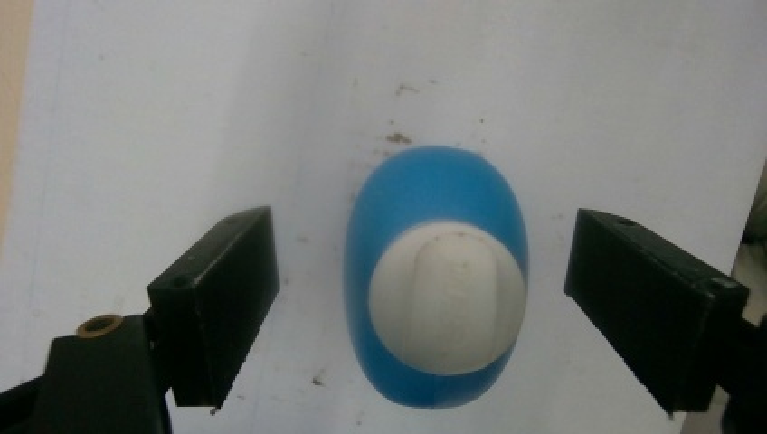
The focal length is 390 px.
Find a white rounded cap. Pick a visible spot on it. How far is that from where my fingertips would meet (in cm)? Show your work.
Where the fingertips would meet: pixel (417, 243), depth ~ 11.4 cm
White rounded cap: pixel (445, 302), depth ~ 7.3 cm
Ahead = object depth - fingertip depth = 7.3 - 11.4 = -4.1 cm
Right of the fingertips ~ 0.2 cm
Down from the fingertips ~ 0.8 cm
Distance = sqrt(ahead**2 + right**2 + down**2) = sqrt((-4.1)**2 + 0.2**2 + 0.8**2) = 4.2 cm
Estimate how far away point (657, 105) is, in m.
0.255
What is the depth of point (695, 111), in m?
0.254
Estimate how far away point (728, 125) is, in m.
0.254
